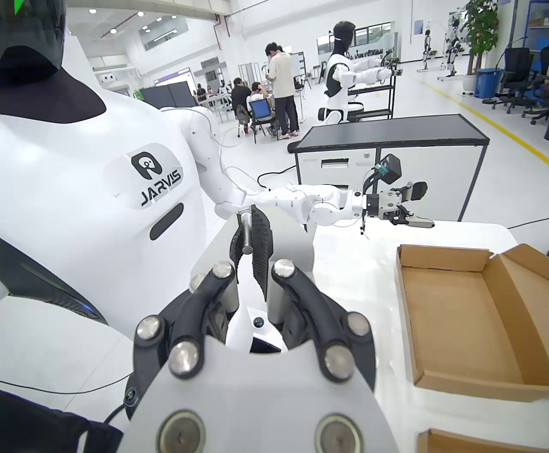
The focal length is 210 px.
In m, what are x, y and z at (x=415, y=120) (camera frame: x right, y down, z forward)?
(0.702, -0.453, 0.891)

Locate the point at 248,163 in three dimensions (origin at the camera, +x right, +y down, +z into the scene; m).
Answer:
(-0.225, -0.837, 3.099)

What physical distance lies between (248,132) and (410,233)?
13.153ft

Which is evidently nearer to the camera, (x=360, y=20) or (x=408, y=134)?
(x=408, y=134)

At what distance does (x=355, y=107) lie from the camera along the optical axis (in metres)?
2.57

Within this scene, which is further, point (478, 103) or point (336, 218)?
point (478, 103)

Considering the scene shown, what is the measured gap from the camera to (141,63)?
5022 mm

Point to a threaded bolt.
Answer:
[245,232]

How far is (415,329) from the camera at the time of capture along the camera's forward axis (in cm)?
42.7

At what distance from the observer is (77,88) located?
243mm

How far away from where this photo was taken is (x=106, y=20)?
13.184 feet

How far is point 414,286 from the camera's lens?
1.647 ft

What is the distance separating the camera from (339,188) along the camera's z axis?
0.97 m

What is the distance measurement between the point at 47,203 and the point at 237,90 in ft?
13.19

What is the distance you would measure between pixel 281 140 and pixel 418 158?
291.7 centimetres

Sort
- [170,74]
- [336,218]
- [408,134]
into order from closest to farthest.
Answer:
[336,218] → [408,134] → [170,74]

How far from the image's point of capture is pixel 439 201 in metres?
0.85

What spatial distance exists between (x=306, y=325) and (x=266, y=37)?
265.59 inches
